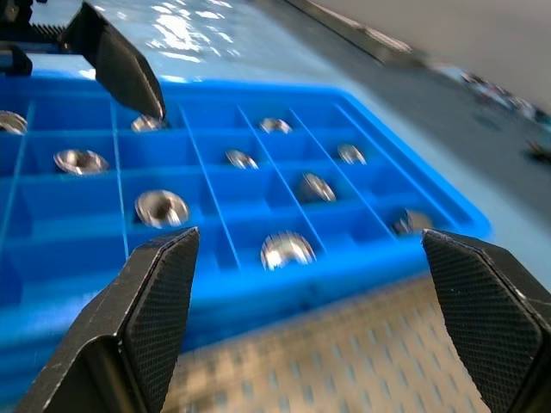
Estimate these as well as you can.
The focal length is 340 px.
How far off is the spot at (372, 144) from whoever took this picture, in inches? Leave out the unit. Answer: 11.7
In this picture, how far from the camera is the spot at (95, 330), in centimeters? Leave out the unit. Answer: 5.8
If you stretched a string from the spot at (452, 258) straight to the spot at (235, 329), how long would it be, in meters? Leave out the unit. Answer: 0.122
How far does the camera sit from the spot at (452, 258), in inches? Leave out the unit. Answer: 3.4
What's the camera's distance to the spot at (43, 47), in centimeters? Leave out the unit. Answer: 17.2
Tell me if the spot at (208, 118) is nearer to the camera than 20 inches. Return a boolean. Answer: true
